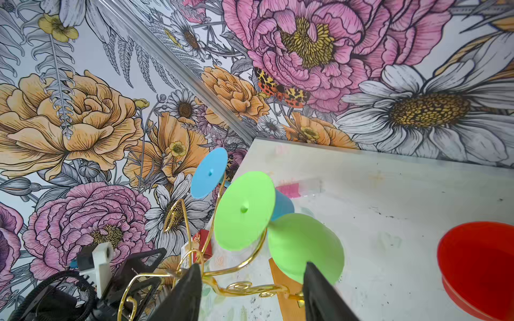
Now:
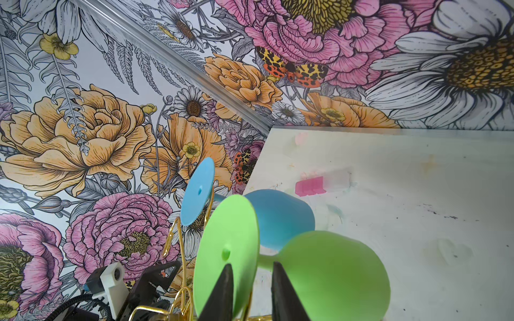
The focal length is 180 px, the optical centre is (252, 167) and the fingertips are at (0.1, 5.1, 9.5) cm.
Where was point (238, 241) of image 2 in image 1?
[256, 201]
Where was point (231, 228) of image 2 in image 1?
[249, 192]
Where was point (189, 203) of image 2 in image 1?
[200, 182]
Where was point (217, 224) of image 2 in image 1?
[236, 190]
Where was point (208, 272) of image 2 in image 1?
[228, 222]
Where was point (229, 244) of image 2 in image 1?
[247, 203]
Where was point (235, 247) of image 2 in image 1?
[253, 204]
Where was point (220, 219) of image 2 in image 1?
[240, 186]
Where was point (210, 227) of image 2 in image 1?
[230, 191]
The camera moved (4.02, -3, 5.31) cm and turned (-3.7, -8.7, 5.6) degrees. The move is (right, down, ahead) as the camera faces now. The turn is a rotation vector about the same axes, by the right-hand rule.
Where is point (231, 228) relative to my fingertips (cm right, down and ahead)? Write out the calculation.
In image 1: (249, 192)
Lens distortion: small
Corrected for the turn = (249, 192) rotated by (3.7, 8.7, -5.6) degrees = (278, 179)
Disparity in y = 179 - 228 = -49 px
Pixels from centre = 179 - 167 = 12 px
Depth = (focal length * move down - pixels from centre * move ahead) / disparity = (180 * (-3) - 12 * 5.31) / (-49) = (-540 - 63.72) / (-49) = -603.72 / (-49) = 12.3 cm
Right of the camera ≈ -1.4 cm
Down from the camera ≈ 3.9 cm
From the fingertips = (right, down, depth) - fingertips = (-1.4, 3.9, 12.3) - (0.1, 5.1, 9.5) = (-1.5, -1.2, 2.8) cm
Between the fingers? no
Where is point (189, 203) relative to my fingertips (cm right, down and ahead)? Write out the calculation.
In image 1: (200, 182)
Lens distortion: small
Corrected for the turn = (200, 182) rotated by (3.7, 8.7, -5.6) degrees = (230, 174)
Disparity in x = 230 - 189 = 41 px
Pixels from centre = 230 - 252 = -22 px
Depth = (focal length * move right - pixels from centre * move ahead) / disparity = (180 * 4.02 - (-22) * 5.31) / 41 = (723.6 - (-116.82)) / 41 = 840.42 / 41 = 20.5 cm
Right of the camera ≈ -7.1 cm
Down from the camera ≈ 3.8 cm
From the fingertips = (right, down, depth) - fingertips = (-7.1, 3.8, 20.5) - (0.1, 5.1, 9.5) = (-7.2, -1.3, 11.0) cm
Between the fingers? no
